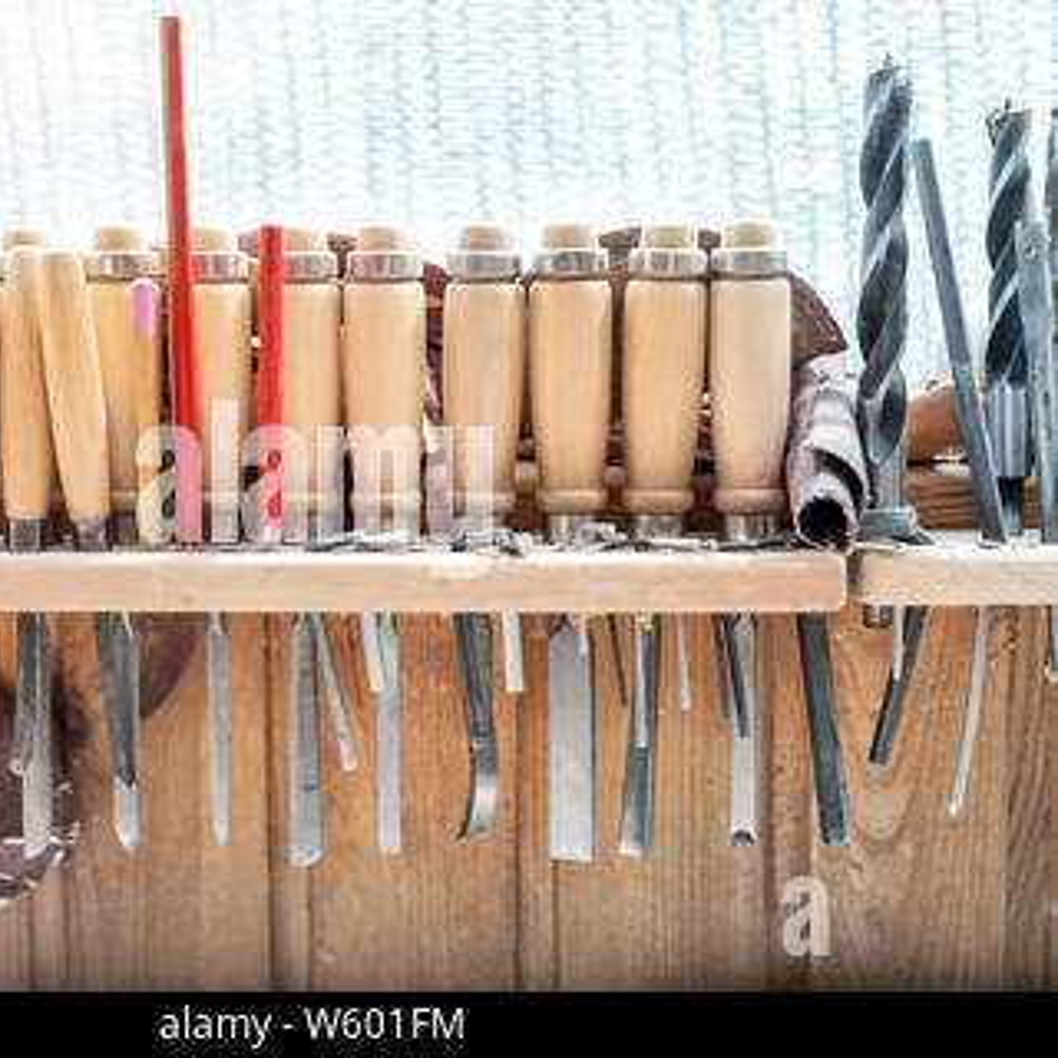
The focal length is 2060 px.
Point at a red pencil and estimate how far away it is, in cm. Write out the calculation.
Location: (180, 289)
Opposite edges: (166, 18), (193, 540)
Size in the image = sqrt((193 - 166)**2 + (540 - 18)**2) = 523 px
Real size ~ 20.2 cm
Depth = focal length * real size / size in the image = 2060 * 20.2 / 523 = 79.6 cm
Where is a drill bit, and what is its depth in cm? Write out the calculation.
Location: (1006, 309)
Opposite edges: (1006, 104), (1010, 530)
Size in the image = sqrt((1010 - 1006)**2 + (530 - 104)**2) = 426 px
Real size ~ 17.1 cm
Depth = focal length * real size / size in the image = 2060 * 17.1 / 426 = 82.7 cm
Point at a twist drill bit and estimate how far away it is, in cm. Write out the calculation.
Location: (884, 292)
Opposite edges: (877, 623), (891, 61)
Size in the image = sqrt((891 - 877)**2 + (623 - 61)**2) = 562 px
Real size ~ 21.8 cm
Depth = focal length * real size / size in the image = 2060 * 21.8 / 562 = 79.9 cm
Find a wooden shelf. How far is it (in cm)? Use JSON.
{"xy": [272, 576], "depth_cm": 78.7}
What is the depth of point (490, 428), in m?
0.811
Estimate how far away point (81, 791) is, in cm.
95.1
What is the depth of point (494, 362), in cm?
80.5
